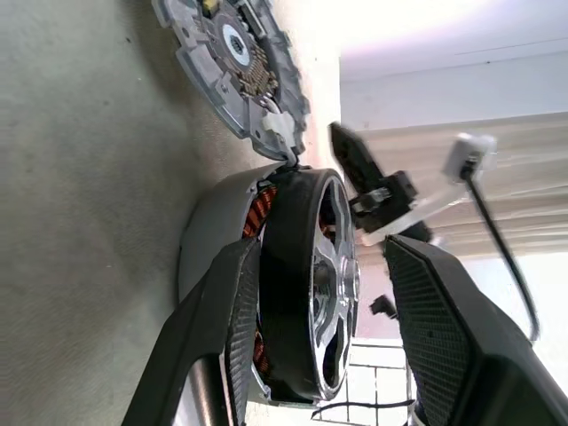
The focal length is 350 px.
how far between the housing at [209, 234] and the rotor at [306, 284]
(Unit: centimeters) 3.7 centimeters.
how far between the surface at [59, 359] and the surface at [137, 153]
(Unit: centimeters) 5.4 centimeters.
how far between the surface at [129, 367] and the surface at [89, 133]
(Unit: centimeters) 6.0 centimeters.
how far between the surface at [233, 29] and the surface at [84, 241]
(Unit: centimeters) 9.9 centimeters.
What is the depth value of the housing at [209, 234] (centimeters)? 12.0 centimeters.
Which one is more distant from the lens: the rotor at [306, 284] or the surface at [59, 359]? The rotor at [306, 284].
